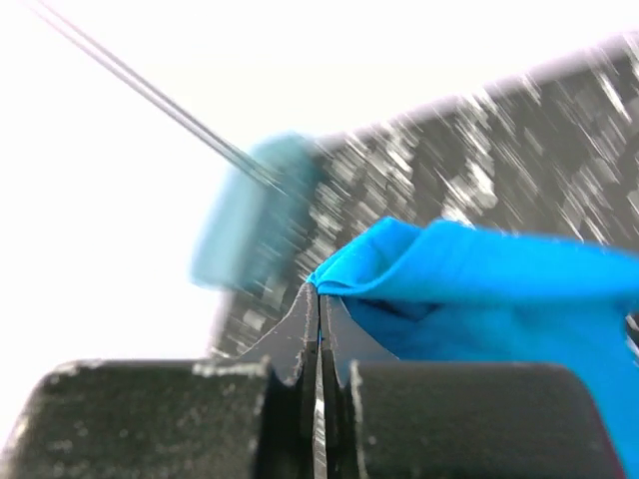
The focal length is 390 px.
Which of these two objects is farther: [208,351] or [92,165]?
[208,351]

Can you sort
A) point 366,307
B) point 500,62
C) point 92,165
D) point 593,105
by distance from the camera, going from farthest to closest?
point 92,165 → point 500,62 → point 593,105 → point 366,307

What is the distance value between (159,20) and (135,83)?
0.166 metres

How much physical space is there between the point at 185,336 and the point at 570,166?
748 millimetres

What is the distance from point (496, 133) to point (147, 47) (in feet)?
2.063

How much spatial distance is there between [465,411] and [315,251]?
28.17 inches

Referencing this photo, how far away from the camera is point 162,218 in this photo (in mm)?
804

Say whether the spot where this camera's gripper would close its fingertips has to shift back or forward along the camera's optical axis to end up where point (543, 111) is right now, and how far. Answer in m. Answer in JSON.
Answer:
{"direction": "forward", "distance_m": 0.420}

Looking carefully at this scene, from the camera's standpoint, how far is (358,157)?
796 millimetres

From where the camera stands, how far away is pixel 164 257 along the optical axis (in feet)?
2.624

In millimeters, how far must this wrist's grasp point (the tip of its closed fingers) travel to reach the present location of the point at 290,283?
604

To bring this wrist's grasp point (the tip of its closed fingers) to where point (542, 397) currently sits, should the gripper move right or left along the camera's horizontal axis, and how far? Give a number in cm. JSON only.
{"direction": "right", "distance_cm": 2.0}

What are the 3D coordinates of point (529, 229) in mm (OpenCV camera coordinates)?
(266, -19, 501)

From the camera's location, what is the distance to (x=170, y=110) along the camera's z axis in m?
0.822

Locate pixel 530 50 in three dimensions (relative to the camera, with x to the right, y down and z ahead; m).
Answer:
(0.298, -0.278, 0.556)

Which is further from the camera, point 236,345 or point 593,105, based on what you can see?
point 236,345

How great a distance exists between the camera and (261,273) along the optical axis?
821 mm

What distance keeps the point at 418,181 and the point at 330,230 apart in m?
0.187

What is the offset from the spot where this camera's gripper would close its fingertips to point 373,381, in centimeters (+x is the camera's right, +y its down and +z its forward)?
(0.6, -0.8, -11.6)

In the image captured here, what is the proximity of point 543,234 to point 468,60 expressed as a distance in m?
0.293

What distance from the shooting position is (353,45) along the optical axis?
2.008 ft

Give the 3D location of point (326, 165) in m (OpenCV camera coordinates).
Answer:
(0.008, -0.171, 0.854)

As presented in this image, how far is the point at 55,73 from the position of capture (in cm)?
67.8

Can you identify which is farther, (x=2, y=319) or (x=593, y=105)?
(x=2, y=319)

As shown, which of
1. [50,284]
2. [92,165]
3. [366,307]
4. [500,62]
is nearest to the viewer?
[366,307]

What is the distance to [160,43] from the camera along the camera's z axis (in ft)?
2.274

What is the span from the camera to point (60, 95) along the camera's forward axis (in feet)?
2.239
